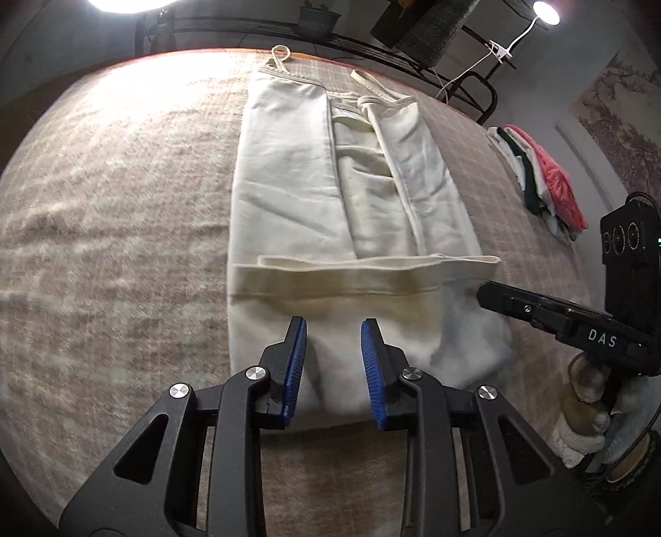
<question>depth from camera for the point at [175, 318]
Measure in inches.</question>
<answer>~5 in.</answer>
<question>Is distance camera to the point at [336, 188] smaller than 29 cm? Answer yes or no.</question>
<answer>Yes.</answer>
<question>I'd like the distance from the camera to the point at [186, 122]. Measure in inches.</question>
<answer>~7 in.</answer>
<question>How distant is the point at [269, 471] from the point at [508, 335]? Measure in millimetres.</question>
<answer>~221 mm.</answer>
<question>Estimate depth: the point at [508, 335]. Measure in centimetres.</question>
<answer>~19 cm.</answer>
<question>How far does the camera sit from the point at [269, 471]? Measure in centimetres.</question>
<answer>~10 cm.</answer>
